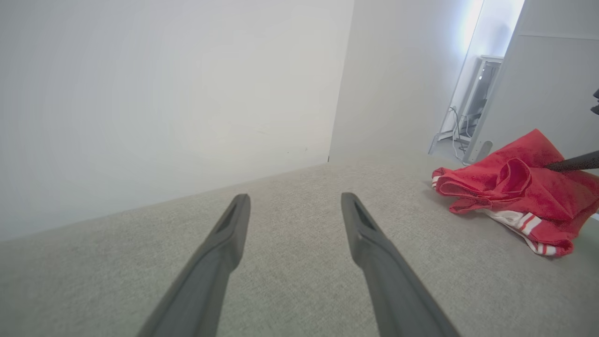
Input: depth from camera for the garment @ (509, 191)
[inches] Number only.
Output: 11.5
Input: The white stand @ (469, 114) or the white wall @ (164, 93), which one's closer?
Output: white wall
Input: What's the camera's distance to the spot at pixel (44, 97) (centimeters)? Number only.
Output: 30.4
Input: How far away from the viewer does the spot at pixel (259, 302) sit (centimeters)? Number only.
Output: 16.7
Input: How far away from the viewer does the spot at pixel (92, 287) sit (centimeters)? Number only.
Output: 16.7
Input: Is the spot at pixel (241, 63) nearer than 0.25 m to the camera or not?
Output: no
